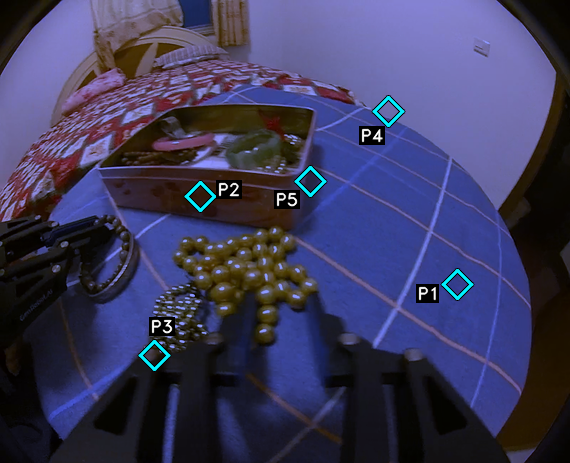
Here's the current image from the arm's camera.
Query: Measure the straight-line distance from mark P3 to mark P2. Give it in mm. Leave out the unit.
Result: 117
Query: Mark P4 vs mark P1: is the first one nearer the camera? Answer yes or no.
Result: no
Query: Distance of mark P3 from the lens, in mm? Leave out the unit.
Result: 64
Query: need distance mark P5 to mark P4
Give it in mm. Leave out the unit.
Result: 1451
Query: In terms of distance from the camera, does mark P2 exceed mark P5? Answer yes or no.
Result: no
